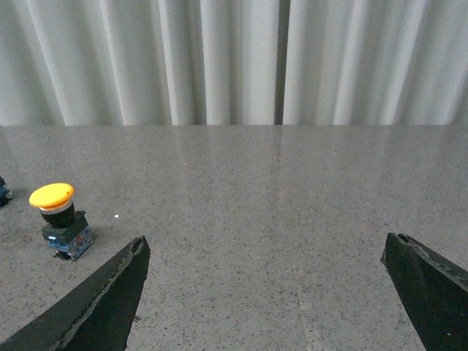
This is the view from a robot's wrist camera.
Query: Check: the yellow button at (51, 197) lies to the left of the end effector? Answer yes or no.
Result: yes
Query: At what distance from the camera does the yellow button at (51, 197) appear? (Unit: cm) Just the number.
Result: 28.7
